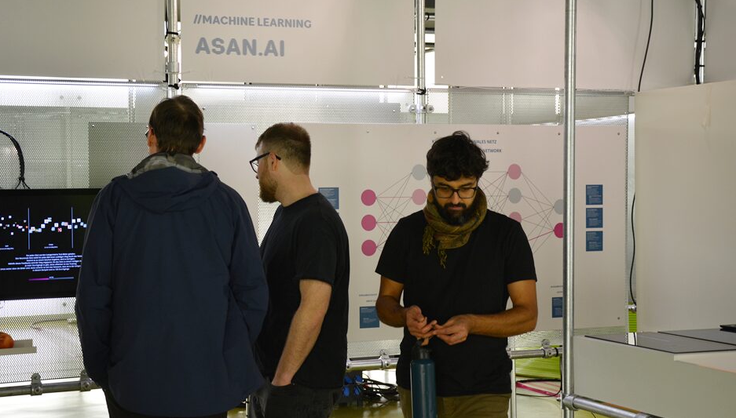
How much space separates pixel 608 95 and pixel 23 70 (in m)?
3.03

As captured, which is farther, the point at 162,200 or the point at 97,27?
the point at 97,27

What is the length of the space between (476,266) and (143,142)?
2052 millimetres

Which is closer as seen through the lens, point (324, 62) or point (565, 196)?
point (565, 196)

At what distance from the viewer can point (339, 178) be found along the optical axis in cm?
409

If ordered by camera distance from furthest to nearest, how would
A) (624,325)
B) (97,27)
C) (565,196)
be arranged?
(624,325)
(97,27)
(565,196)

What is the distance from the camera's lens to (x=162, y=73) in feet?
12.6

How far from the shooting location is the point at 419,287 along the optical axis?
2.48 m

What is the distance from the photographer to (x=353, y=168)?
4093mm

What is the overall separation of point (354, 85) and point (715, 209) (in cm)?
192

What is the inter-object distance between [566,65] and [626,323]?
237 cm

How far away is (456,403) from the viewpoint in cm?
237

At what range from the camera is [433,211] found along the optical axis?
2486 millimetres

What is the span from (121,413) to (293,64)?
2225 millimetres

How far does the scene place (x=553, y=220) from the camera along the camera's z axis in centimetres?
437

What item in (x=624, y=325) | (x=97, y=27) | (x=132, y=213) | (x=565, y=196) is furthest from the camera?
(x=624, y=325)

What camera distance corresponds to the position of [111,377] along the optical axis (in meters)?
2.15

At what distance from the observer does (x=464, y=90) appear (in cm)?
430

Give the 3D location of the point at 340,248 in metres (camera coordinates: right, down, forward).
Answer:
(-0.09, 0.12, 2.59)

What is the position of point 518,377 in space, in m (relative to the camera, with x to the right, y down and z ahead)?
(1.24, 1.39, 6.70)

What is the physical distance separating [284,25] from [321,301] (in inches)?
76.8

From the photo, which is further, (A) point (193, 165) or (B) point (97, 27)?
(B) point (97, 27)

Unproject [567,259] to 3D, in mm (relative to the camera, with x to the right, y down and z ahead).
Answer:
(641, 164, 2621)
